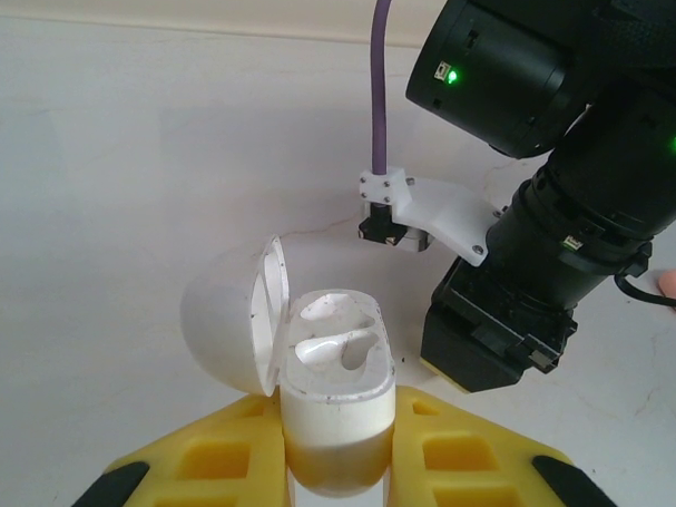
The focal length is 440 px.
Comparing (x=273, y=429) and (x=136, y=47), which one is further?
(x=136, y=47)

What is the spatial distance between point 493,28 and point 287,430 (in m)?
0.157

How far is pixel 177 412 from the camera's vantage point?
0.794ft

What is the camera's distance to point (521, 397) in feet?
0.991

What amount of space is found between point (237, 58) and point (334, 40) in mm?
153

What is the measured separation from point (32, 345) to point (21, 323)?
0.055 ft

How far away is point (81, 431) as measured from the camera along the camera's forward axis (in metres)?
0.225

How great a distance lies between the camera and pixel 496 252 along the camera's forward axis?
0.219 metres

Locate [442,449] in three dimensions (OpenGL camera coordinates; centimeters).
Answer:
(1.6, -3.1, -6.9)

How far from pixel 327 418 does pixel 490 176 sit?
0.425 m

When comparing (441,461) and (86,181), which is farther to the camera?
(86,181)

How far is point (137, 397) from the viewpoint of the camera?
9.52 inches

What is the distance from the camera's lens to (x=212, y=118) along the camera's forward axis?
398mm

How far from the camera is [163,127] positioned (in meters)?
0.375

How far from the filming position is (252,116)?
412 millimetres

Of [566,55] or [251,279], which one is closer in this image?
[251,279]

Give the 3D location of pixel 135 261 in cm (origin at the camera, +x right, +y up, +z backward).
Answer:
(-13.6, -0.5, -29.2)
